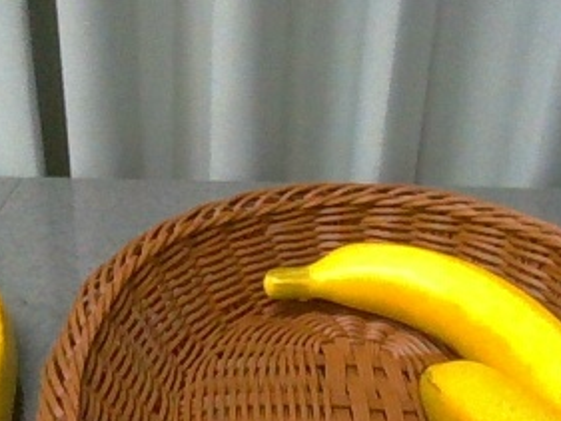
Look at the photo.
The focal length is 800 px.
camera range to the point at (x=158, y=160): 67 centimeters
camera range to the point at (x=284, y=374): 37 centimeters
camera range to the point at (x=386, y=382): 37 centimeters
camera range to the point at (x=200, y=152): 66 centimeters
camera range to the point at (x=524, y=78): 65 centimeters
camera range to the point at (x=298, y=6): 64 centimeters
